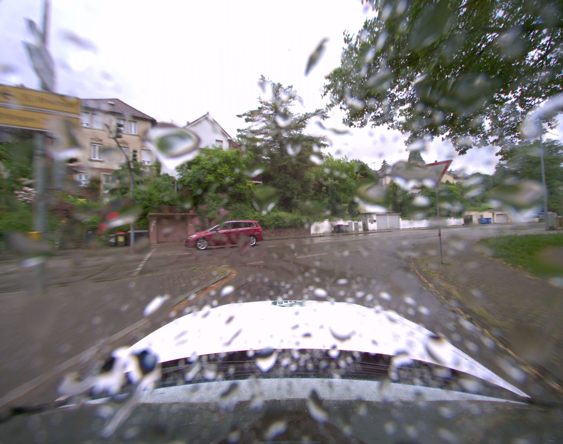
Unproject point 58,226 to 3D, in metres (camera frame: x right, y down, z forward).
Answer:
(-15.93, 0.40, 14.80)

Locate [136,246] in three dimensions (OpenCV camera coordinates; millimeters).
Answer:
(-11551, 1952, 16289)

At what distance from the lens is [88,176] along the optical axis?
70.2ft

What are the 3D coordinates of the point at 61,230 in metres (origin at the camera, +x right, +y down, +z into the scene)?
(-15.70, 0.66, 14.76)

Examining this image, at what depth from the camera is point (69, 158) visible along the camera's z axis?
15.7ft

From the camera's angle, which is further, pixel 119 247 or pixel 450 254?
pixel 119 247

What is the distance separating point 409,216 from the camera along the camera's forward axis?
110ft

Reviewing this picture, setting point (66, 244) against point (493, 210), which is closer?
point (66, 244)

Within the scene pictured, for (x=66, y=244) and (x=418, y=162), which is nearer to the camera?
(x=418, y=162)

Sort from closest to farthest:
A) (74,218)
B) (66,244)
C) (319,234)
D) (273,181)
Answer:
(66,244) < (74,218) < (319,234) < (273,181)

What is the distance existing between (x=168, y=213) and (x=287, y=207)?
15389 mm

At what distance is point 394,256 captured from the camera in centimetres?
812

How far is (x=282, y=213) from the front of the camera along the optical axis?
2610 centimetres

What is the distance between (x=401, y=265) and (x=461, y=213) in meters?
44.9

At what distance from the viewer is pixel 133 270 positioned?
267 inches

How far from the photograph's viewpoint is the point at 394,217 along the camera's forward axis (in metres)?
31.9

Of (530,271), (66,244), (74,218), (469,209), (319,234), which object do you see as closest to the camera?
(530,271)

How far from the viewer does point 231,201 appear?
22.6 metres

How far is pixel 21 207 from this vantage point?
625 inches

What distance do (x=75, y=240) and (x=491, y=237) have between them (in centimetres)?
2685

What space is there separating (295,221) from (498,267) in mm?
17744

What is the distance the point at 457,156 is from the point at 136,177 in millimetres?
22843

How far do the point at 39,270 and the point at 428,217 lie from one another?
42.0 metres
